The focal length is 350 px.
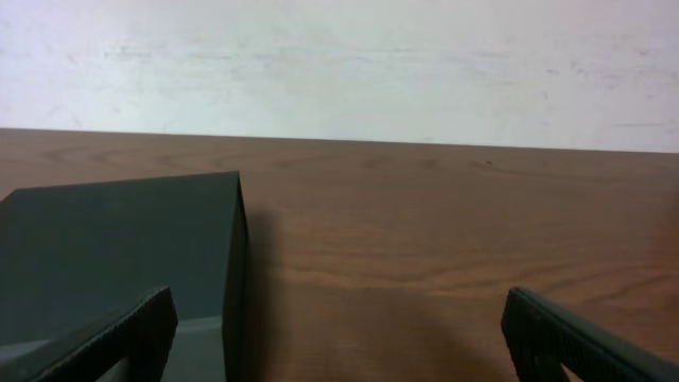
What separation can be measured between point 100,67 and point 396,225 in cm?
57.3

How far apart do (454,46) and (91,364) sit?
0.569 m

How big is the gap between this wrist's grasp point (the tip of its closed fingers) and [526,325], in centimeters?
4.8

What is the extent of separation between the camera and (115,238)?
0.254 metres

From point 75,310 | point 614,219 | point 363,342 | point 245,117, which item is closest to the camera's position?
point 75,310

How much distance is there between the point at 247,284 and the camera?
0.318 m

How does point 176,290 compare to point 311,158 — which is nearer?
point 176,290

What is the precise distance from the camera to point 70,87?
0.616 m

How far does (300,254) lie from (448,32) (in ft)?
1.303

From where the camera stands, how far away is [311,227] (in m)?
0.399

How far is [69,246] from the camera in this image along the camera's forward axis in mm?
245

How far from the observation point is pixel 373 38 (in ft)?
1.719

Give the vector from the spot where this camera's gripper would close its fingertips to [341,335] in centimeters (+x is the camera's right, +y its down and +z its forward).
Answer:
(0.4, 8.3, 18.2)

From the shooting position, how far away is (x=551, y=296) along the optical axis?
312 millimetres

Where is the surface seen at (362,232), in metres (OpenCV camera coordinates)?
(0.029, 0.049, 0.390)

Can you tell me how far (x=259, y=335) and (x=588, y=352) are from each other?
10.02 inches

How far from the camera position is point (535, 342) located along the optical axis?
81mm

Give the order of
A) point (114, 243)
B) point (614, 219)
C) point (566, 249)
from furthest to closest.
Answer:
point (614, 219) > point (566, 249) > point (114, 243)

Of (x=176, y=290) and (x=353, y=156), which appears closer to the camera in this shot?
(x=176, y=290)

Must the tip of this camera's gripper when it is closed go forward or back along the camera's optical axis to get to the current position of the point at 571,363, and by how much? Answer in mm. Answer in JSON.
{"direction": "back", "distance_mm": 26}

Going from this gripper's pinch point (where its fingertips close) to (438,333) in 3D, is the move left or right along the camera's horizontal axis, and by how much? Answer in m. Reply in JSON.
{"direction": "right", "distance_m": 0.083}

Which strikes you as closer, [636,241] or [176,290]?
[176,290]

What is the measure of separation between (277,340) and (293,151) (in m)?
0.354

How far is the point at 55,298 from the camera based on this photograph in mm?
203

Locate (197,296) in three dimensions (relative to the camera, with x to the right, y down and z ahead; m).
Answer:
(-0.084, 0.065, 0.207)

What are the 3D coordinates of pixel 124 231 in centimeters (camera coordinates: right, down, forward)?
(-16.1, 3.2, 26.0)

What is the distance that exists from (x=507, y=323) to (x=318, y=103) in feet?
1.728
